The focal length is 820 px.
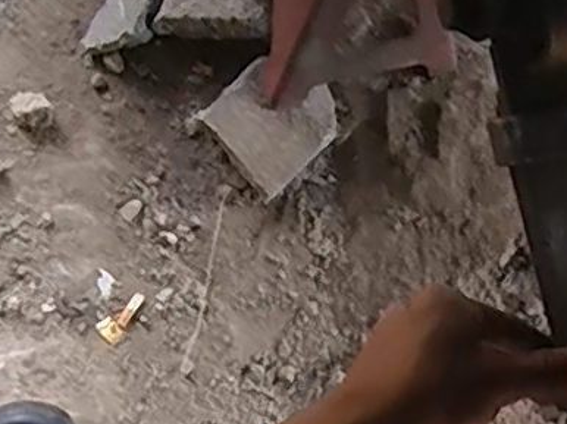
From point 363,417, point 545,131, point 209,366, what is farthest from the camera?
point 209,366

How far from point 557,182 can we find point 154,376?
391mm

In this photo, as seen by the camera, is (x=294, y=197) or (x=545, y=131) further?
(x=294, y=197)

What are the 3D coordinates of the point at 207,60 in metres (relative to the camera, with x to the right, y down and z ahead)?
(-0.071, -0.142, 0.768)

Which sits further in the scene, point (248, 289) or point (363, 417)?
point (248, 289)

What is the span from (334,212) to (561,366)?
0.340 meters

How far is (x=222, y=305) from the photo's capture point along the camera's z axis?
70.3 cm

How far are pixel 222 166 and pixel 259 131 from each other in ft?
0.172

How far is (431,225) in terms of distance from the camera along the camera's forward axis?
703 mm

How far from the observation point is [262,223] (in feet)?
2.377

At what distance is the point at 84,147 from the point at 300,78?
0.209m

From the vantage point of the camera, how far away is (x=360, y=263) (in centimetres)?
70.0

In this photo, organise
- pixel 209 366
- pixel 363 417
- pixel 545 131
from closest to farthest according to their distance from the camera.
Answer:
1. pixel 363 417
2. pixel 545 131
3. pixel 209 366

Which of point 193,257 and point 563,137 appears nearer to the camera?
point 563,137

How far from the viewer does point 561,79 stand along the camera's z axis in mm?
404

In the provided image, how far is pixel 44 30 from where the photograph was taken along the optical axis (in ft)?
2.581

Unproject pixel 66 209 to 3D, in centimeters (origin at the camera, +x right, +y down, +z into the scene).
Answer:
(-19.2, -0.3, 72.8)

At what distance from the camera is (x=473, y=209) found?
0.697m

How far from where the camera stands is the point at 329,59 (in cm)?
68.8

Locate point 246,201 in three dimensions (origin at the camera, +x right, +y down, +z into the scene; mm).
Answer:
(-33, -9, 731)

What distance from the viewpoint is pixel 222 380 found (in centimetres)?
68.3

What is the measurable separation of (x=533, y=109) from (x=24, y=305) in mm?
470

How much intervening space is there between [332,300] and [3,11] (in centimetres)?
42.1
